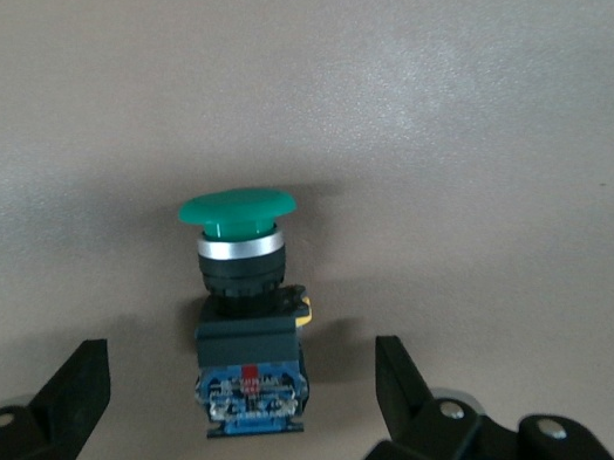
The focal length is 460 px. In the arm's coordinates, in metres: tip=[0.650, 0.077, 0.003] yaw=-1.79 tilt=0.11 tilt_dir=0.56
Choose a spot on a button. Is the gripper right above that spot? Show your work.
Button: pixel (243, 285)
Going straight down, the gripper lands at: (242, 345)
Gap right in the picture ≈ 0.002 m
Gap up in the picture ≈ 0.026 m
Picture right, in the arm's axes = (cos(yaw), sin(yaw)) = (cos(-1.79), sin(-1.79)) = (-0.217, -0.976)
Picture up, in the arm's axes = (-sin(yaw), cos(yaw)) = (0.976, -0.217)
Move = gap right * picture right + gap up * picture up = 0.002 * (-0.217, -0.976) + 0.026 * (0.976, -0.217) = (0.025, -0.008) m
Goal = tip + move = (0.650, 0.077) + (0.025, -0.008) = (0.675, 0.069) m
Distance to move = sqrt(0.025^2 + (-0.008)^2) = 0.026 m
Lined up (within 0.02 m)? 0.026 >= 0.02, so no
